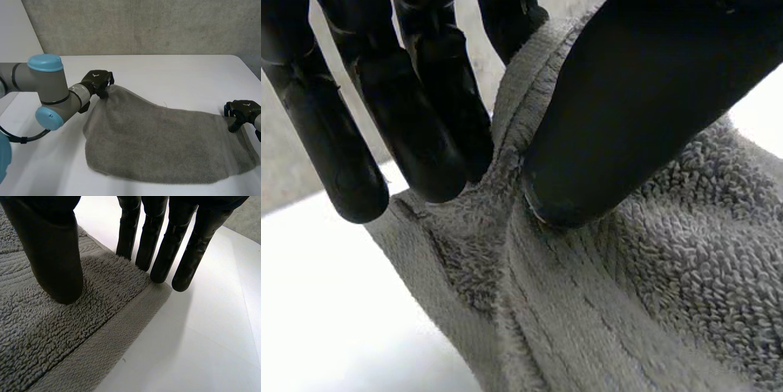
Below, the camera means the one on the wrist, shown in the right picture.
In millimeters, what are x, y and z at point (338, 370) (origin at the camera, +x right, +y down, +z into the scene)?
(-113, 108, 275)

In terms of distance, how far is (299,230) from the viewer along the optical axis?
0.451m

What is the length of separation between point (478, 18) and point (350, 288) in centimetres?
43.5

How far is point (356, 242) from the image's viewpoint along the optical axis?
41.0cm

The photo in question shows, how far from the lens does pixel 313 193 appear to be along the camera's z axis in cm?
53.7

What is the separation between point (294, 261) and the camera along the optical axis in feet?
1.311

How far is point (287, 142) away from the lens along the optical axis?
0.511 metres

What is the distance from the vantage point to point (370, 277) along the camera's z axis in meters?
0.358

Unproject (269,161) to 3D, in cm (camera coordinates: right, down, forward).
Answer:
(-28.6, -3.9, 50.3)

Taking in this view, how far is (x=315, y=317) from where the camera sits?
32.5 cm

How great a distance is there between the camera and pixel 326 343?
0.298m

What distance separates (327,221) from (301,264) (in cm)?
7.4

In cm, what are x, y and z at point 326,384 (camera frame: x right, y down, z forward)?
(-11.8, 11.4, 26.7)

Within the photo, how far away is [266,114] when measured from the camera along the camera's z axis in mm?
492
